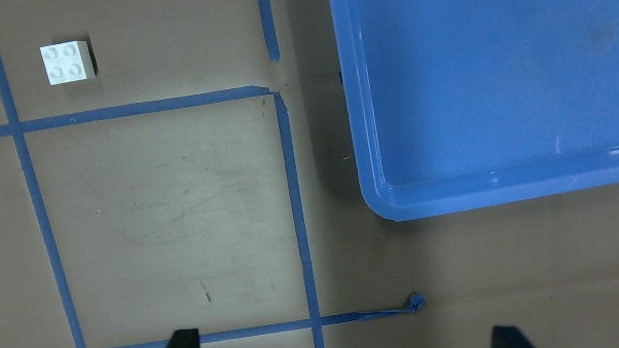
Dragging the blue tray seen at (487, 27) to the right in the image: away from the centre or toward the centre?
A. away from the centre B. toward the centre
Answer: A.
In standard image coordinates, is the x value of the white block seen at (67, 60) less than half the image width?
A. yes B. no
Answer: A.
